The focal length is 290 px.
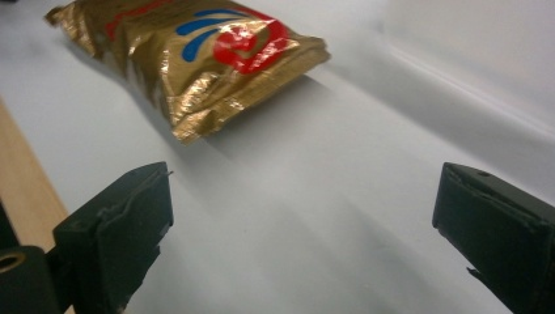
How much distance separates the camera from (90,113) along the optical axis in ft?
0.60

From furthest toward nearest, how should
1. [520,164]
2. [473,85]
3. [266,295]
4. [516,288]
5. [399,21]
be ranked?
1. [399,21]
2. [473,85]
3. [520,164]
4. [266,295]
5. [516,288]

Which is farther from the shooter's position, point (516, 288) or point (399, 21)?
point (399, 21)

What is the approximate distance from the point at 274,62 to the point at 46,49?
0.652ft

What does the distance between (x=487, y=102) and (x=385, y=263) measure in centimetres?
11.3

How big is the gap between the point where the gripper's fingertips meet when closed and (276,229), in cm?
3.7

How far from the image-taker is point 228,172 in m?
0.15

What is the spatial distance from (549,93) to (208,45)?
0.622 feet

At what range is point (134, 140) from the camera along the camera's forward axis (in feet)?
0.55

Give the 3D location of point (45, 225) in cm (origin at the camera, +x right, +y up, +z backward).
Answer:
(-11.9, -3.5, -14.5)

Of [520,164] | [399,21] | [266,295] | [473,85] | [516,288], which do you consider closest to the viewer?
[516,288]

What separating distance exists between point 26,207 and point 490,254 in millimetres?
204

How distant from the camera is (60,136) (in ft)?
0.57

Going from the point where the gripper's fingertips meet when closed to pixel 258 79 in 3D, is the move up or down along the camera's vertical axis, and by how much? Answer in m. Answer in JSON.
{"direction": "up", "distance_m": 0.046}

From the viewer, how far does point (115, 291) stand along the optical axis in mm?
62

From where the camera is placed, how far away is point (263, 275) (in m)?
0.12

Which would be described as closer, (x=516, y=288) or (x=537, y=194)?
(x=516, y=288)

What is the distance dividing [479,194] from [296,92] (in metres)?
0.12

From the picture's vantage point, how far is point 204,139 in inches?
6.48

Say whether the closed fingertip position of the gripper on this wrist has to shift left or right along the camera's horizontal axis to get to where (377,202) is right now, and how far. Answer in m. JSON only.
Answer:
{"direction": "right", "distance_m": 0.040}

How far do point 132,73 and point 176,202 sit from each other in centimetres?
7.9

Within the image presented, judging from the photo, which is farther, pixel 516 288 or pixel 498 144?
pixel 498 144

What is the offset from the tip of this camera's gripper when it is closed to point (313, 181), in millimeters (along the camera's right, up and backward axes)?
(10, -6, -34)

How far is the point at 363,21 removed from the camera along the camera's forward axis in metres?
0.21

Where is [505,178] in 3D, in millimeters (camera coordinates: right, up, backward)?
(113, -11, -139)

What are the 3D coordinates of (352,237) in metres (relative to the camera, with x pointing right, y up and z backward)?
(0.035, -0.037, -0.130)

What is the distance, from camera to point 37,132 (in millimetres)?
178
